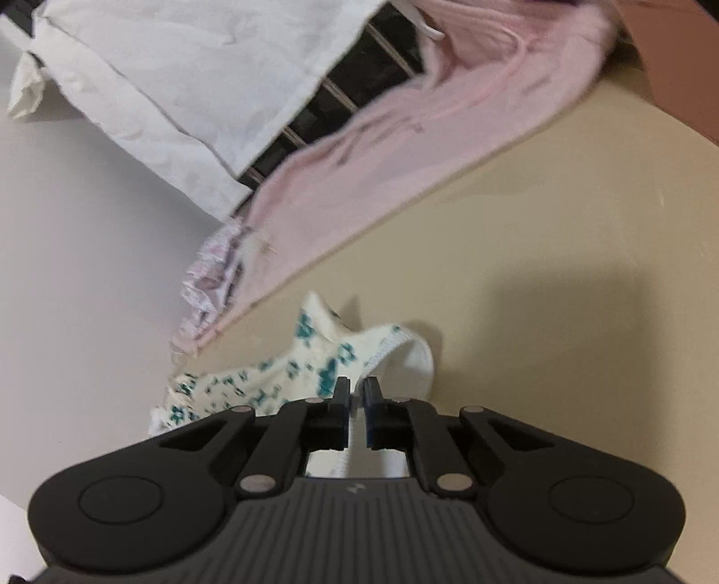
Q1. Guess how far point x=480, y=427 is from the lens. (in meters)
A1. The camera is 0.075 meters from point x=480, y=427.

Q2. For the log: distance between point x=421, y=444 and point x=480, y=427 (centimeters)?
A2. Somewhere around 1.8 centimeters.

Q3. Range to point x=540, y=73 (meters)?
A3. Its depth is about 0.258 meters.

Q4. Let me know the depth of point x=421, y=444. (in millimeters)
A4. 69 millimeters, roughly.

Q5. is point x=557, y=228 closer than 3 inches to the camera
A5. No.

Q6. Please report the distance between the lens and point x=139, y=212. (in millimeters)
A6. That's 719 millimeters.

